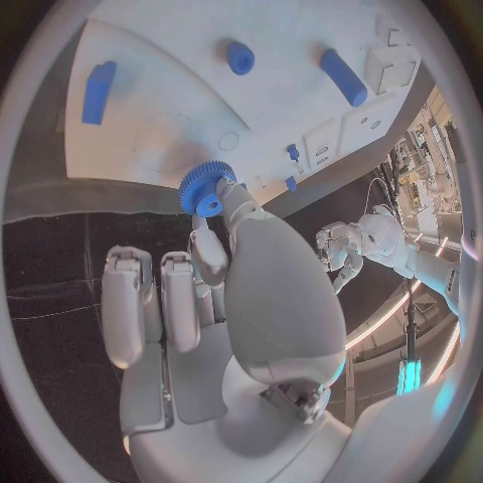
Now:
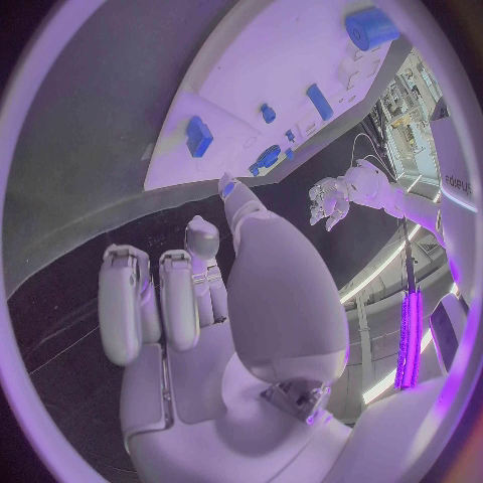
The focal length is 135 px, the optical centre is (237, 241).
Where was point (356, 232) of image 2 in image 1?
[354, 289]
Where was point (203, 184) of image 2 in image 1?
[163, 193]
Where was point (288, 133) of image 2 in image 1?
[291, 148]
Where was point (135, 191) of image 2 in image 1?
[59, 175]
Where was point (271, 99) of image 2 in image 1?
[249, 34]
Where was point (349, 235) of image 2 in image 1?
[346, 291]
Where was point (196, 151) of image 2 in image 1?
[83, 110]
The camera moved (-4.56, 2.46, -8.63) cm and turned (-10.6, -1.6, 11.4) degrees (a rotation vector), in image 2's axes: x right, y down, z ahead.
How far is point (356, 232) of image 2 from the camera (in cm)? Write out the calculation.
In image 1: (354, 289)
Lens distortion: too large to triangulate
Estimated depth ≈ 97.4 cm
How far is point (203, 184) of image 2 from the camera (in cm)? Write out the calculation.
In image 1: (163, 193)
Lens distortion: too large to triangulate
Estimated depth ≈ 24.7 cm
